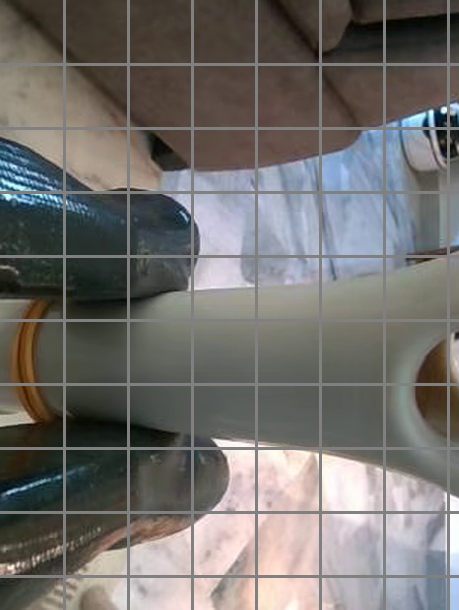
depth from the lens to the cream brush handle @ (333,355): 6.8 centimetres
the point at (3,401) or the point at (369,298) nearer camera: The point at (369,298)
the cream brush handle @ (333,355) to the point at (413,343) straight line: 0.9 centimetres
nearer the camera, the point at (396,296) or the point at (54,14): The point at (396,296)
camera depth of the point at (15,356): 9.6 centimetres
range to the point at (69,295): 7.5 centimetres
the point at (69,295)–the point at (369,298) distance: 3.6 centimetres
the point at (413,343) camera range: 6.3 centimetres
